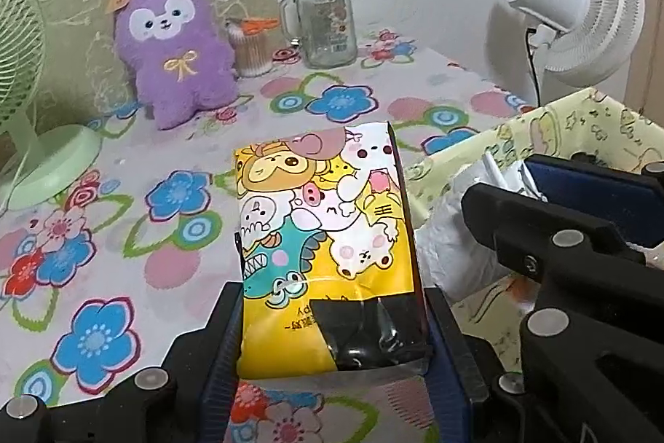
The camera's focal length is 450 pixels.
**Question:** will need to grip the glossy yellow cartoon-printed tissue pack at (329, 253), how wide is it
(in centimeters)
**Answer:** 4.4 centimeters

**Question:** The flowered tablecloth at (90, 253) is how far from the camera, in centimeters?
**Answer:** 39.3 centimeters

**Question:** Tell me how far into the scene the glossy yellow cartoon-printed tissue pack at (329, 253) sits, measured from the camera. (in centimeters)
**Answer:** 11.2 centimeters

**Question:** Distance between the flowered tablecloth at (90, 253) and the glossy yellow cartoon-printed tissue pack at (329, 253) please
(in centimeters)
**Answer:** 37.0 centimeters

